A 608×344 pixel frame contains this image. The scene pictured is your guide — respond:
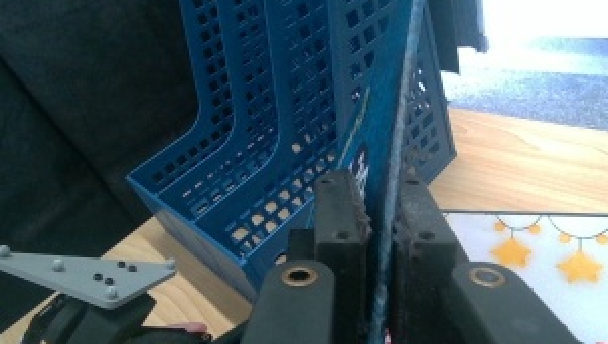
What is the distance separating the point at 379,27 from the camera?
0.342 meters

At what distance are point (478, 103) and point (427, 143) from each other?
55.76 inches

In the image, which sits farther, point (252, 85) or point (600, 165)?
point (252, 85)

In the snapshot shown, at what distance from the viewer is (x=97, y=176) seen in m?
1.231

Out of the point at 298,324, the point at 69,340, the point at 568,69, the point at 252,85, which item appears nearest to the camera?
the point at 298,324

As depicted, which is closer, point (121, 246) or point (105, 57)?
point (121, 246)

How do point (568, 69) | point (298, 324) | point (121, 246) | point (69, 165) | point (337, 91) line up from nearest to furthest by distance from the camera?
point (298, 324) < point (337, 91) < point (121, 246) < point (69, 165) < point (568, 69)

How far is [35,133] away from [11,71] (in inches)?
5.98

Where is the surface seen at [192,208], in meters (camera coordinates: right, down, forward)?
(-0.117, 0.039, 0.471)

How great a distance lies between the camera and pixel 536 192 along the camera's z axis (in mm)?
385

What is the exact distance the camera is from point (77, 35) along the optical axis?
1.131 meters

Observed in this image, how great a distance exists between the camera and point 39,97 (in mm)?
1104

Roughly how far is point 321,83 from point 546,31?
69.20 inches

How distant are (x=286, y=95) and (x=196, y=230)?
145mm

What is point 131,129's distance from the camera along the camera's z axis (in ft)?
4.154

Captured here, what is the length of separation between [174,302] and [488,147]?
1.192 ft

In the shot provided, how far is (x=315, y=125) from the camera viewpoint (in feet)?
1.427

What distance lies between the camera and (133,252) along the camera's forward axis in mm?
541

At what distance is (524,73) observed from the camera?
175.6 cm

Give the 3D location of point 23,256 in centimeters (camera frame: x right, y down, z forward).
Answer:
(-14.5, 4.4, 23.3)

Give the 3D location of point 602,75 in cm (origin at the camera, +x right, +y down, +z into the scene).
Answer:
(110.8, -35.9, 155.4)

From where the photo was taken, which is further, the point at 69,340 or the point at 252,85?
the point at 252,85

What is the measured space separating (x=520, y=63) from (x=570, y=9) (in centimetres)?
26.8
